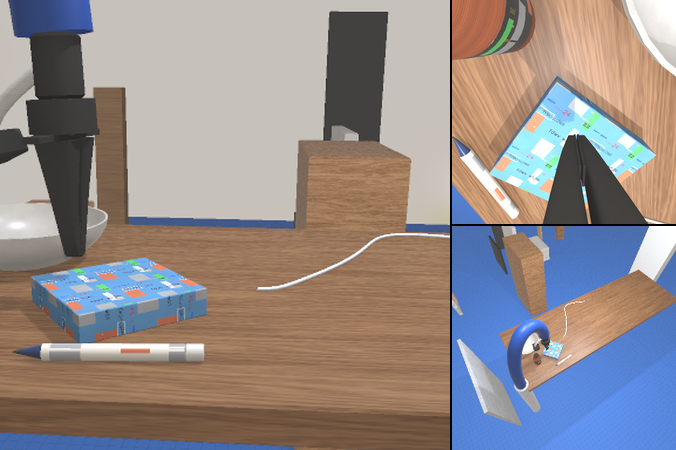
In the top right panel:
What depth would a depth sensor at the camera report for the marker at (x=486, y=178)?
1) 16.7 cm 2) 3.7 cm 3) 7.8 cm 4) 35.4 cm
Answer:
1
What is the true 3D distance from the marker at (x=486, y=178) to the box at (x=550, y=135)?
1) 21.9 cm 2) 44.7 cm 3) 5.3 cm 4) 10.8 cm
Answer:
4
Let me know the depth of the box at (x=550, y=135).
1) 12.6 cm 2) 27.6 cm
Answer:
1
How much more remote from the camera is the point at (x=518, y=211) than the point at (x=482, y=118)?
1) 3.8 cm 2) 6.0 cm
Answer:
2
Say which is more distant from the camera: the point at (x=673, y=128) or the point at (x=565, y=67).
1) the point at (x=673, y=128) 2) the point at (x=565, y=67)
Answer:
1
